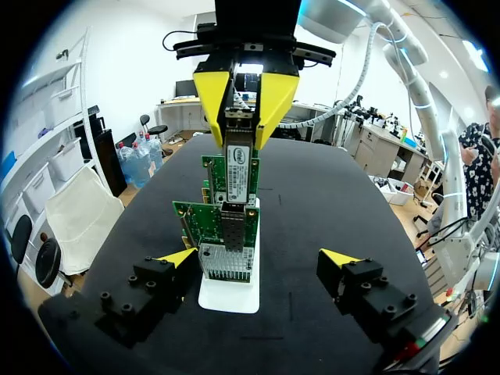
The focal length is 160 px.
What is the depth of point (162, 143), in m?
2.505
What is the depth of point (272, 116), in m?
0.091
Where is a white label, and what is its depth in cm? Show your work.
Pixel: (238, 154)
Opposite edges: (226, 173), (247, 174)
Size in the image = √((247 - 226)² + (174 - 173)²) = 21 px
Real size ≈ 1.3 cm
Depth = focal length · real size / size in the image = 160 · 1.3 / 21 = 9.9 cm
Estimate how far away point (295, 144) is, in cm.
64.7
